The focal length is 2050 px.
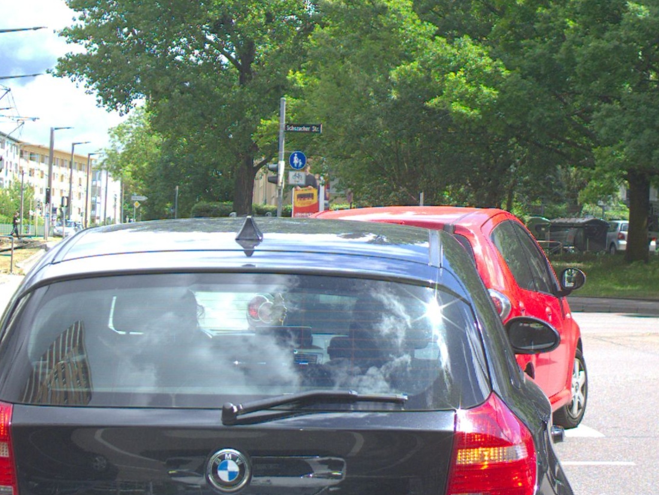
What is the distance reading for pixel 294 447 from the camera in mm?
4535

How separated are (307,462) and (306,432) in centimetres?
7

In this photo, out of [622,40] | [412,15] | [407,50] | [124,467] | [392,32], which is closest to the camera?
[124,467]

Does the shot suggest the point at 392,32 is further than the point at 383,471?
Yes

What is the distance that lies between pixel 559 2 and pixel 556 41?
2286 millimetres

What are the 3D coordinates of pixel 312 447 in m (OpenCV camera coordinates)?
(-0.04, 0.45, 4.69)

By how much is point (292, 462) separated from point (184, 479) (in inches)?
9.7

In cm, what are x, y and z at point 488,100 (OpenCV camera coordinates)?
(341, -313, 4418)

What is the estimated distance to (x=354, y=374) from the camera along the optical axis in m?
5.29

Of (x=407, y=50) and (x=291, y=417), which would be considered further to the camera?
(x=407, y=50)

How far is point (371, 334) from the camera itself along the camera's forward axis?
20.0 feet

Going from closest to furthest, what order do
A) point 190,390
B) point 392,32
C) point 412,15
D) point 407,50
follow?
point 190,390 < point 412,15 < point 407,50 < point 392,32

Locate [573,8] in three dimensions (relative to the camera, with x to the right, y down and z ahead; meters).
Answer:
(5.21, -5.09, 44.14)

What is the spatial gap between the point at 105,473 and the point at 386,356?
5.32 feet

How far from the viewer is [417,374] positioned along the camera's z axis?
5208 millimetres

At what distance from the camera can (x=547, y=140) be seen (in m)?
50.9

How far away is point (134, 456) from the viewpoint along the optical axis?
184 inches

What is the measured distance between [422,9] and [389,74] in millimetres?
4789

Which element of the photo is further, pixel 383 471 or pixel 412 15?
pixel 412 15

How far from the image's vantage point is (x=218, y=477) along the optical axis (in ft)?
15.3

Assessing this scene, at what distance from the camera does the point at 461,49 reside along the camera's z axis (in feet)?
147

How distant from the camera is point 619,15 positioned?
45669 mm

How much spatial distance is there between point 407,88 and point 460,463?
44.4 metres
